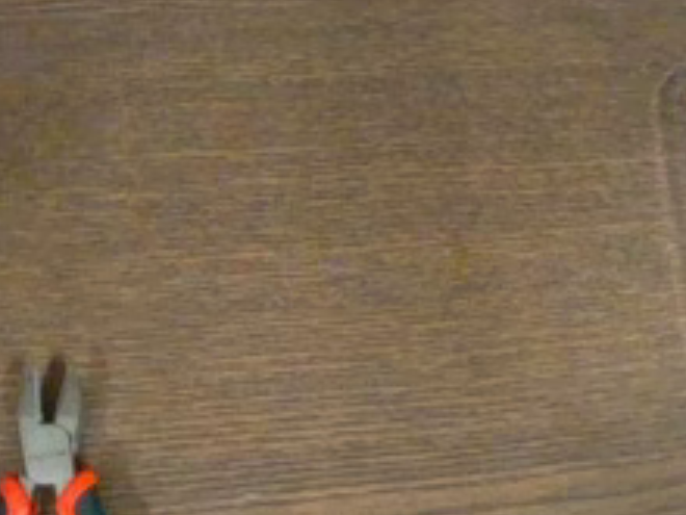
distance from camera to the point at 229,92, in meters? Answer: approximately 0.288 m
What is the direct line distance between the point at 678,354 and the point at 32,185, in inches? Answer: approximately 7.1 in
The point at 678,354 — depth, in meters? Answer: approximately 0.265 m
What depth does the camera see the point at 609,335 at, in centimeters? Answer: approximately 26.6 cm
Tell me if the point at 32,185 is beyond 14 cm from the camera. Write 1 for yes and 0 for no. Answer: 1
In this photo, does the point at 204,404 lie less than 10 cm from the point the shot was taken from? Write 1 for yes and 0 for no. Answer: 0
